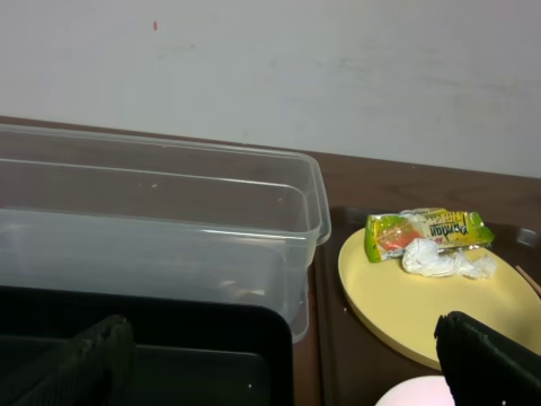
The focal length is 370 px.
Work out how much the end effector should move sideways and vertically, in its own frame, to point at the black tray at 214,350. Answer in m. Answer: 0.051 m left, then 0.145 m down.
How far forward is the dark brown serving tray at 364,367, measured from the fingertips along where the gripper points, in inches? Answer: 4.8 in.
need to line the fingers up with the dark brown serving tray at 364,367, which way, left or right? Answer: Right.
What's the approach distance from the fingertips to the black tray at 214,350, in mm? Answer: 125 mm.
